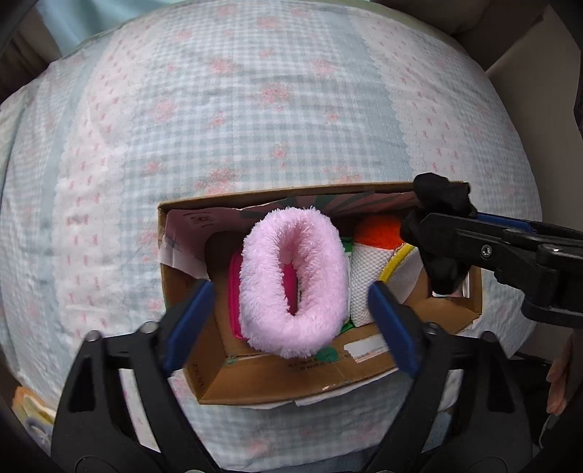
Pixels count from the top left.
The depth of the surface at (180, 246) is 17.9 cm.
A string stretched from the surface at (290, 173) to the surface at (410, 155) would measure 19.8 cm.
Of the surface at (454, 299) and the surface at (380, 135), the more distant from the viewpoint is the surface at (380, 135).
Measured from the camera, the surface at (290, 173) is 28.0 cm away.
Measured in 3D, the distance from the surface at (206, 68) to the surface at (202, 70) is 0.7 cm.
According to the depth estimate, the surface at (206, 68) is 28.7 cm from the camera.
